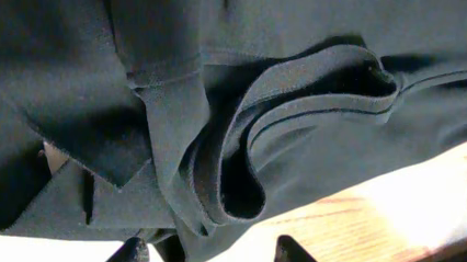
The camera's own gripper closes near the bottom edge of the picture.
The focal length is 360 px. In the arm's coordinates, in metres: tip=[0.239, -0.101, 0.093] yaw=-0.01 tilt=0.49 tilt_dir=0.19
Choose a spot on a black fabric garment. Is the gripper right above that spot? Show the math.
Black fabric garment: pixel (246, 67)
Spot straight below the gripper: (123, 152)
Gap right in the image ≈ 0.072 m
Gap up in the image ≈ 0.029 m
Image right, in the arm's axes = (cos(yaw), sin(yaw)) = (cos(-0.01), sin(-0.01)) = (1.000, -0.010)
Image up, in the arm's axes = (-sin(yaw), cos(yaw)) = (0.010, 1.000)
Move = gap right * image right + gap up * image up = 0.072 * (1.000, -0.010) + 0.029 * (0.010, 1.000) = (0.072, 0.028) m
Goal = tip + move = (0.239, -0.101) + (0.072, 0.028) = (0.311, -0.073) m
Length of the move = sqrt(0.072^2 + 0.028^2) = 0.077 m
Lined up (within 0.02 m)? 0.077 >= 0.02, so no
